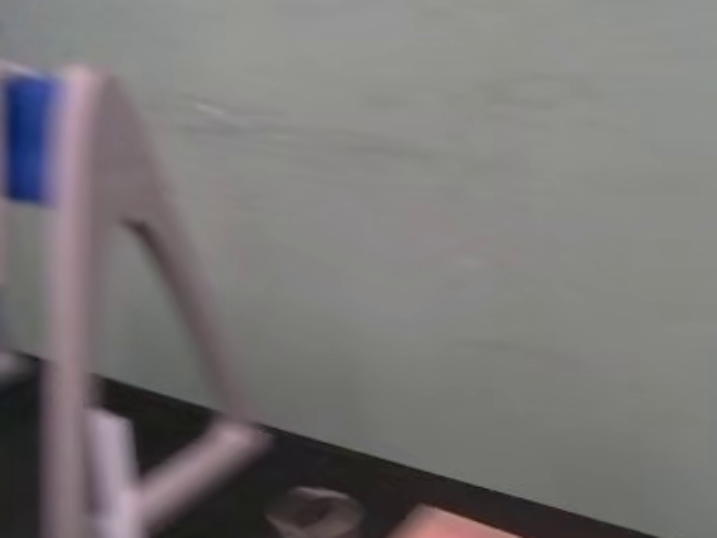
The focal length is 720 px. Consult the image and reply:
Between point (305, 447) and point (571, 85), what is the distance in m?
0.37

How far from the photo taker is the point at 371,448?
874 millimetres

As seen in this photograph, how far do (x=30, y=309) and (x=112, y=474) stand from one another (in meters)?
1.03

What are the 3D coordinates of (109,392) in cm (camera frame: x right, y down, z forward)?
(-21.5, 10.7, 62.3)

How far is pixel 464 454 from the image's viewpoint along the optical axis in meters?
0.80

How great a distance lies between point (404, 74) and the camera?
0.70m

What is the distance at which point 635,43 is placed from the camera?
58.1 cm

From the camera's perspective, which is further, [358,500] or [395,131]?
[395,131]

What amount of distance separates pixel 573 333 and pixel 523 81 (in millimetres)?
237

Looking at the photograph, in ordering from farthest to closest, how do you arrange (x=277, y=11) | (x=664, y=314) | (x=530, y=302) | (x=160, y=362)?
(x=160, y=362) > (x=277, y=11) > (x=530, y=302) > (x=664, y=314)

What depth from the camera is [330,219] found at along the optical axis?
797 millimetres

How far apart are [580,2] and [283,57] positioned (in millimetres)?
308

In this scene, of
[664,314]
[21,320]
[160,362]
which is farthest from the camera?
[21,320]

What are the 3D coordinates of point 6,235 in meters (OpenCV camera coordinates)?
(-0.537, -0.049, 1.124)

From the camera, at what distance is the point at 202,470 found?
1.582 feet

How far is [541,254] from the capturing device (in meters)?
0.68

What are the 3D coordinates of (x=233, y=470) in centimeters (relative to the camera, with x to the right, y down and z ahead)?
(-8.8, 14.3, 50.5)

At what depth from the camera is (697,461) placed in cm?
65.4

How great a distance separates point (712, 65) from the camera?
555 mm

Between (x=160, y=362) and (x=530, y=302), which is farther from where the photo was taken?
(x=160, y=362)

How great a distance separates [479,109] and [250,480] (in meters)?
0.39

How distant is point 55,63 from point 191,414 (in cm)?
58.5
